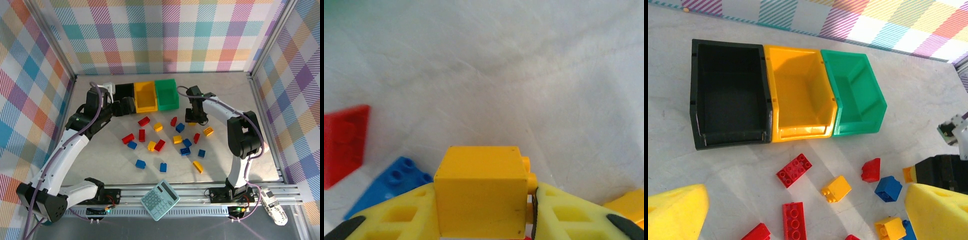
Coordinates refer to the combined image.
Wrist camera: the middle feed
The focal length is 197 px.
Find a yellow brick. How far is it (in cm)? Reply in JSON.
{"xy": [479, 190], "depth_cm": 7.8}
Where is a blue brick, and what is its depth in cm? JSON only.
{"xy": [388, 184], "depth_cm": 11.2}
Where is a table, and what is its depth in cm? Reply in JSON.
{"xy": [534, 75], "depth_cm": 11.8}
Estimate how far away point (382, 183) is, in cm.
11.1
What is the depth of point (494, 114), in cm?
12.6
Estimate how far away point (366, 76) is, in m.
0.127
